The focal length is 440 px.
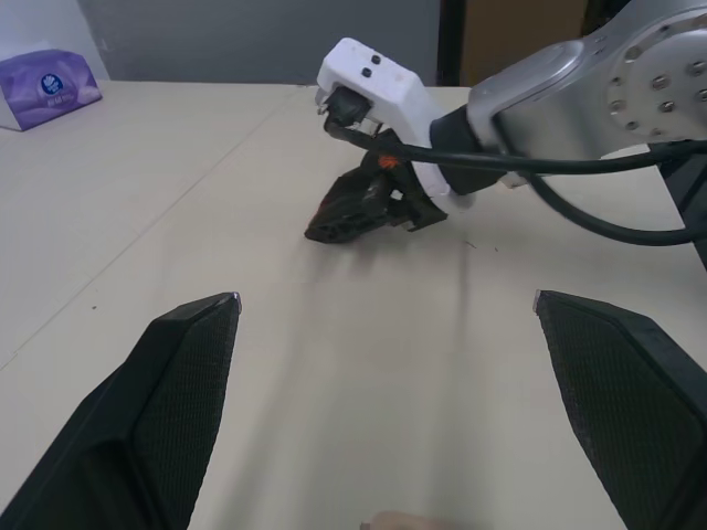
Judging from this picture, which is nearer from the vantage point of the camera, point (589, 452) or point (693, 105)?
point (589, 452)

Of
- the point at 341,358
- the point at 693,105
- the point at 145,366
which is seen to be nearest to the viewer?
the point at 145,366

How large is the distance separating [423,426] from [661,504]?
15.9 centimetres

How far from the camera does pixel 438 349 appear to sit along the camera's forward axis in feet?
0.827

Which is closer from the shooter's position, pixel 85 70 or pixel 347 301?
pixel 347 301

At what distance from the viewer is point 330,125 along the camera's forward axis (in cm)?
24.1

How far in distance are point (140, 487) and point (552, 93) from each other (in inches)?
8.89

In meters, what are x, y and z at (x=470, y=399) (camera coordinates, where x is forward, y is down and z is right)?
(0.226, 0.069, 0.061)

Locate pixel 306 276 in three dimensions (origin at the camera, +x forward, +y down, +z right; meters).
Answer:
(0.308, 0.006, -0.033)

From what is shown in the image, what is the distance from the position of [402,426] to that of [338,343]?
6.5 centimetres

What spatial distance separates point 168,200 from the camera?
410mm

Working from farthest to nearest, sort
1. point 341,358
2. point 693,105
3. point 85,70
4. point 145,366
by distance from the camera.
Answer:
point 85,70
point 341,358
point 693,105
point 145,366

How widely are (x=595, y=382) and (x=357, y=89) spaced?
0.654ft

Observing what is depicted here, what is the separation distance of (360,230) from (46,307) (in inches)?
9.13

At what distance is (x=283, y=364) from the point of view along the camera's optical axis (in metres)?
0.251

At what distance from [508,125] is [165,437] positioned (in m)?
0.220

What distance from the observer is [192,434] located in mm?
74

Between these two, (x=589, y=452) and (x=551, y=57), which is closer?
(x=589, y=452)

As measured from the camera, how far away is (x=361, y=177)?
11.58 inches

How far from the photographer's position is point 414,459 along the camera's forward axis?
8.01 inches

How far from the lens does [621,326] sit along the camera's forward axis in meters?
0.074

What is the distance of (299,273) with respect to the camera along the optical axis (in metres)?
0.312

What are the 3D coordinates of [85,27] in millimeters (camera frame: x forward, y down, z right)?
(792, -445, -493)
